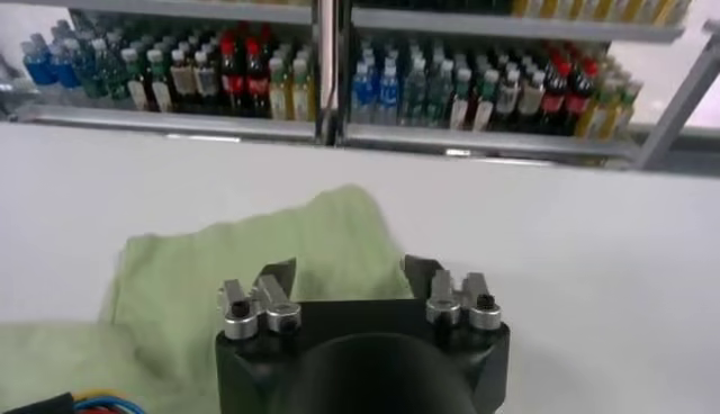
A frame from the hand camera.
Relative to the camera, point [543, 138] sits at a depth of 115.4 centimeters.
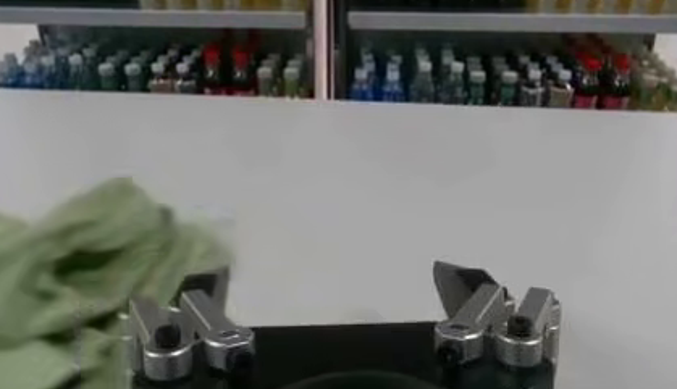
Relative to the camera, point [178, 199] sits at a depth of 40.7 centimeters.
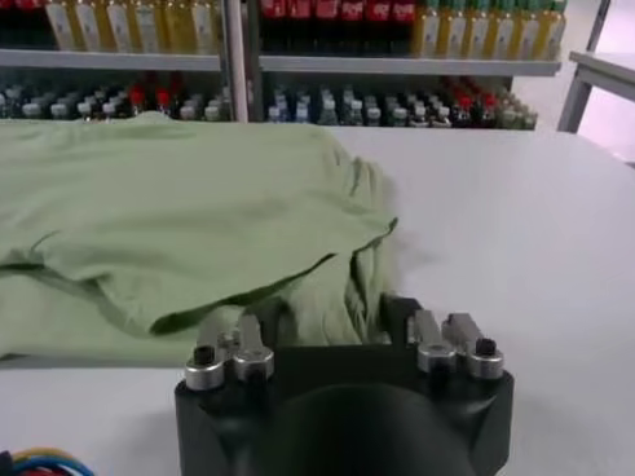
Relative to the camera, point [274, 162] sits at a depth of 40.3 centimeters.
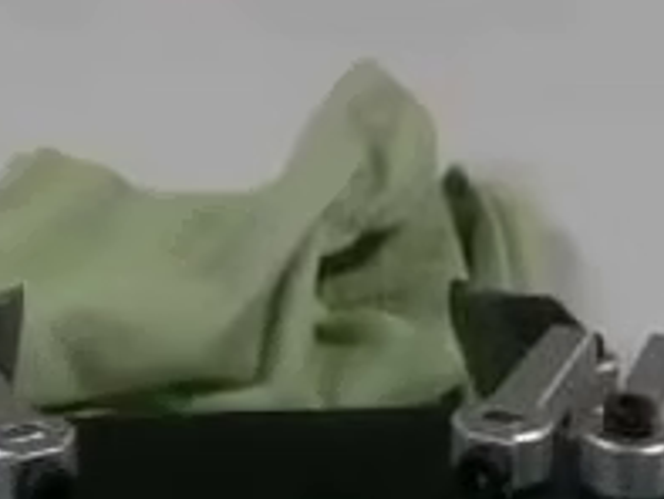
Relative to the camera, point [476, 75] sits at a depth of 41.5 centimeters.
